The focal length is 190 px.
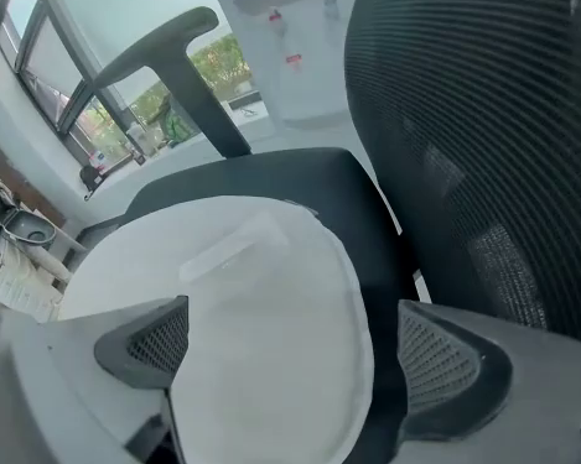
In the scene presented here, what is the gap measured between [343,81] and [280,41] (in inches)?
6.41

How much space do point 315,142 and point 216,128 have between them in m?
0.284

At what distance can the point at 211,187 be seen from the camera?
0.856 ft

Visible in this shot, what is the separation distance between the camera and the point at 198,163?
0.897 meters

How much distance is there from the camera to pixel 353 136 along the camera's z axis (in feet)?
1.409

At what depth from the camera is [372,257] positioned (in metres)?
0.173

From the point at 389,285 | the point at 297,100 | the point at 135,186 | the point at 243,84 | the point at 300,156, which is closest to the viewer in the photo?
the point at 389,285

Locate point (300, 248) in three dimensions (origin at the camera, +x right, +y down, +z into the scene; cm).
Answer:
(1.0, 1.6, 18.4)

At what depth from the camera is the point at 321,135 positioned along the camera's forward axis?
446mm

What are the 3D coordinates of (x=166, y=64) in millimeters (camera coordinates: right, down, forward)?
(-187, -245, 180)

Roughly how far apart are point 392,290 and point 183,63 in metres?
0.392

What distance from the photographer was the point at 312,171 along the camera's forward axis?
238mm

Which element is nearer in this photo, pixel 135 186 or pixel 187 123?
pixel 187 123

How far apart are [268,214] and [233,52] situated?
112.7 centimetres

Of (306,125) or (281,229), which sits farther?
(306,125)

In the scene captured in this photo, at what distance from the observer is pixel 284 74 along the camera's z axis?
339 millimetres

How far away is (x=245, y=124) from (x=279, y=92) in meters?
0.381

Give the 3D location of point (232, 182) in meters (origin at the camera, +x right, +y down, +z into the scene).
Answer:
(-0.085, -0.071, 0.257)

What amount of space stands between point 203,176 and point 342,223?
0.753 feet

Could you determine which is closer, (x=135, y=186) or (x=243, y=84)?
(x=243, y=84)

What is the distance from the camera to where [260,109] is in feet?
2.452

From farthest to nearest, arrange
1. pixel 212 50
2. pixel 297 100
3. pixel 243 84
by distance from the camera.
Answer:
pixel 243 84
pixel 212 50
pixel 297 100

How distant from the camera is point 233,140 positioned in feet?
0.994
